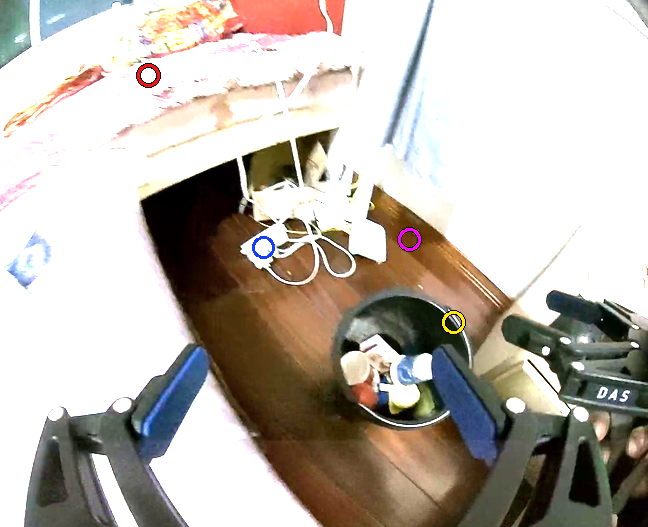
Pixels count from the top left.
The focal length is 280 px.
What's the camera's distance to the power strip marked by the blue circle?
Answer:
approx. 74.9 centimeters
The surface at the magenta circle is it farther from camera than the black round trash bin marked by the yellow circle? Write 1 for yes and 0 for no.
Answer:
1
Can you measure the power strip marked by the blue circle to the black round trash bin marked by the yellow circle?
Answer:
approx. 52.6 centimeters
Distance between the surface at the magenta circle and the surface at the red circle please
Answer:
approx. 94.3 centimeters
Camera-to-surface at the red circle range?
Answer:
approx. 48.1 centimeters
